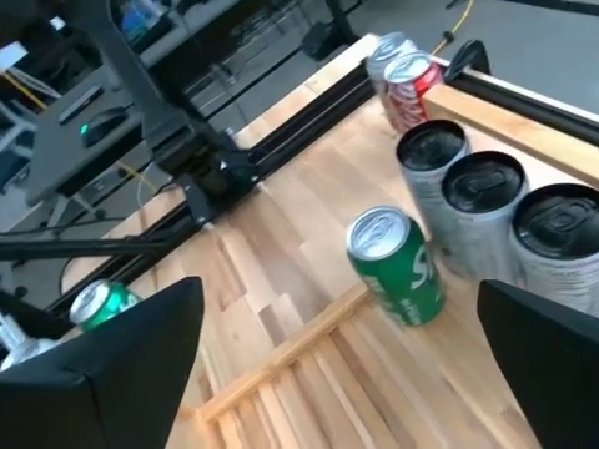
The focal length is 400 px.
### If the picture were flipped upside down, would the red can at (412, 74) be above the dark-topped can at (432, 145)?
no

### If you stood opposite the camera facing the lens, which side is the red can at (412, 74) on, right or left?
left

